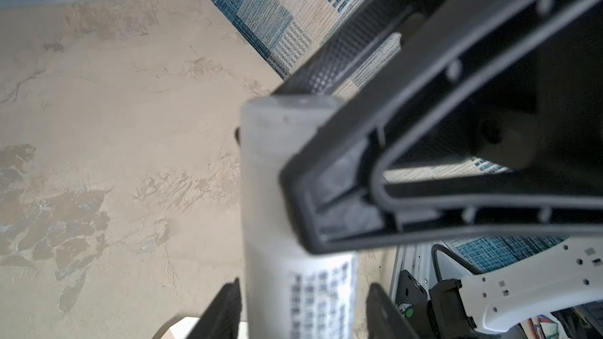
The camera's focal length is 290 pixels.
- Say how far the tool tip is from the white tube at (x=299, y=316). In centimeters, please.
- 2.7 cm.
